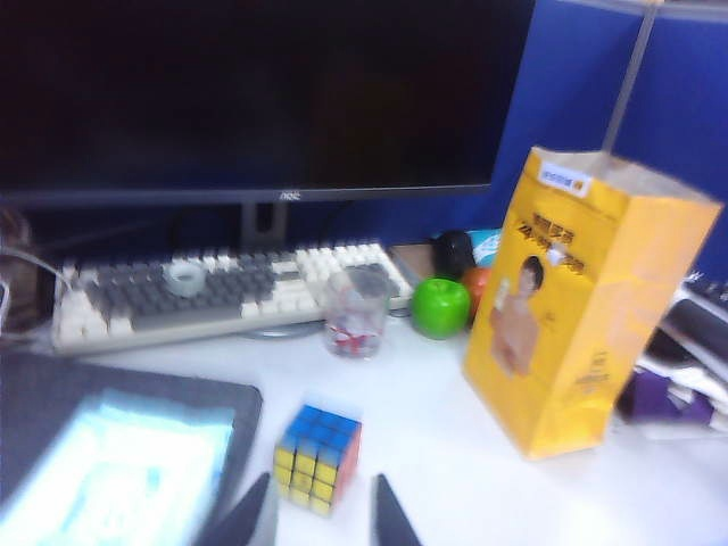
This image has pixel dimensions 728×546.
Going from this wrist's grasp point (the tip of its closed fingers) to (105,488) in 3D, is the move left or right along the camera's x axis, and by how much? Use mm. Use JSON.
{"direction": "left", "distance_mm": 172}

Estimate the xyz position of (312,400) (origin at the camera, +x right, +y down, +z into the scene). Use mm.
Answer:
(-66, 136, 555)

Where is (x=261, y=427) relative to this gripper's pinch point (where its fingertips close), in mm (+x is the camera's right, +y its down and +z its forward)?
(-102, 113, 418)

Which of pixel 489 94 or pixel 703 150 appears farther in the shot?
pixel 703 150

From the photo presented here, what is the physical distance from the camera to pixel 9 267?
556mm

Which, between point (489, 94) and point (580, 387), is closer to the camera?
point (580, 387)

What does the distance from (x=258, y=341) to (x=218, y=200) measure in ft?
0.585

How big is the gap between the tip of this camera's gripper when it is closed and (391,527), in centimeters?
1.9

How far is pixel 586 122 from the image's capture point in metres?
0.948

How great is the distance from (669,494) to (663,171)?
586 millimetres

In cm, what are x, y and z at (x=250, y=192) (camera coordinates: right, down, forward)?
(-14.3, -9.5, 60.2)

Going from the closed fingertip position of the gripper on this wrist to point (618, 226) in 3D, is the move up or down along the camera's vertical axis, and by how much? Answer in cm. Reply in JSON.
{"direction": "up", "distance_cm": 7.5}

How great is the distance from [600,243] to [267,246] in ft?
1.548

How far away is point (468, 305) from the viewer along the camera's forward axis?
0.693m

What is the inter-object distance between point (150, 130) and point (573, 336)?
45.1 centimetres

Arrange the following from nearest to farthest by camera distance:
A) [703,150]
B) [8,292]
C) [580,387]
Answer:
[580,387] < [8,292] < [703,150]

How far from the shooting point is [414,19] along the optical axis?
0.588 meters

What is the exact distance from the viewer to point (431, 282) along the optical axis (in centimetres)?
69.9

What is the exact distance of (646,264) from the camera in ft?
1.409

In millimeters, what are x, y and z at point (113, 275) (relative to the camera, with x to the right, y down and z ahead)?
(-319, 2, 636)

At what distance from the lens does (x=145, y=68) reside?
495 mm

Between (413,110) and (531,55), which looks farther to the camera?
(531,55)

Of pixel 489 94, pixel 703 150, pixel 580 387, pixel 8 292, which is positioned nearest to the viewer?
pixel 580 387

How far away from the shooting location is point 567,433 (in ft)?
1.709

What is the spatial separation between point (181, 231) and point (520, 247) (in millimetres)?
474

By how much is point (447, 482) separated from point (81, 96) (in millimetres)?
495

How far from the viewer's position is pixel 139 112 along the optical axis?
0.511 meters
